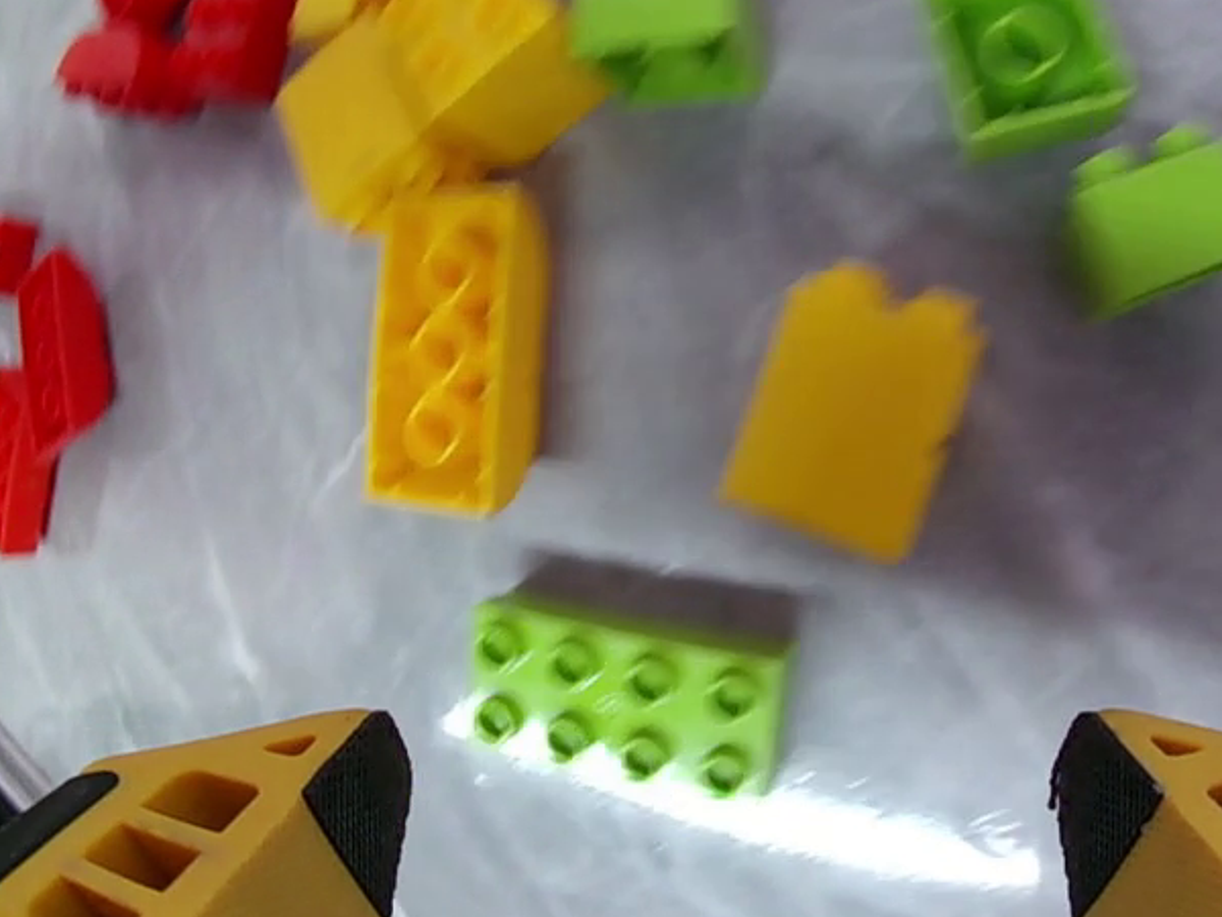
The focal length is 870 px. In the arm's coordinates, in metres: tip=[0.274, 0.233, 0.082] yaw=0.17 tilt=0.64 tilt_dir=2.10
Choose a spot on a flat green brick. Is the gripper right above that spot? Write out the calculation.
Flat green brick: pixel (630, 697)
Spot straight below the gripper: (835, 629)
Error right in the image ~ -0.035 m
Error up in the image ~ -0.010 m
Image right, in the arm's axes = (cos(yaw), sin(yaw)) = (cos(0.17), sin(0.17)) = (0.986, 0.169)
Image up, in the arm's axes = (-sin(yaw), cos(yaw)) = (-0.169, 0.986)
Move = error right * image right + error up * image up = -0.035 * (0.986, 0.169) + (-0.010) * (-0.169, 0.986) = (-0.033, -0.016) m
Target = tip + move = (0.274, 0.233) + (-0.033, -0.016) = (0.241, 0.217) m
Distance to move = sqrt((-0.033)**2 + (-0.016)**2) = 0.037 m
Lined up (within 0.02 m)? 0.037 >= 0.02, so no
